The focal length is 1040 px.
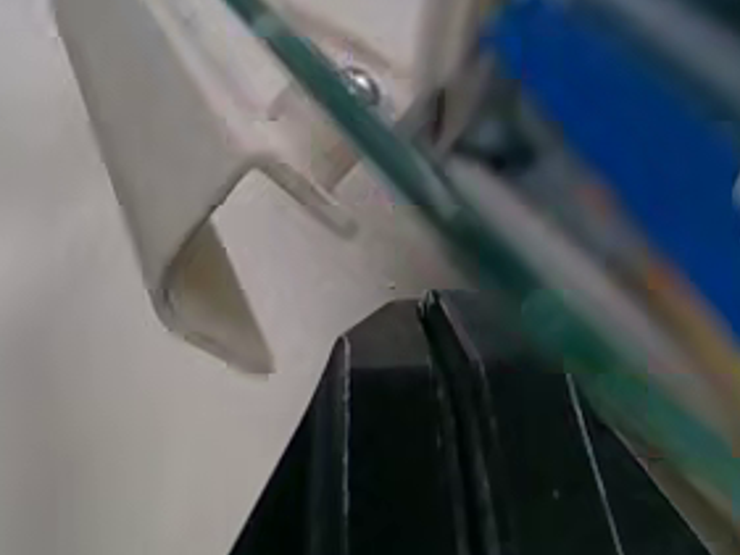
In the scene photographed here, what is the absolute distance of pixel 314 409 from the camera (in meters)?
0.075

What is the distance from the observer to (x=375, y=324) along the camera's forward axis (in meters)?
0.086

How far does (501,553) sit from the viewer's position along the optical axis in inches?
2.46

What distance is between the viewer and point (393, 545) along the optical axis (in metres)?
0.062

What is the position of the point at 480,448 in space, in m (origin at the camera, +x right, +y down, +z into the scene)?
(0.007, 0.011, 0.069)

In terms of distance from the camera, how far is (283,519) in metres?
0.067

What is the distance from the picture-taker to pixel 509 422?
0.071 metres

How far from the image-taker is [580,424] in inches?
2.79

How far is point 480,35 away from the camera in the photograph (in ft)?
1.080

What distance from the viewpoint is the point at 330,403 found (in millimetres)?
73
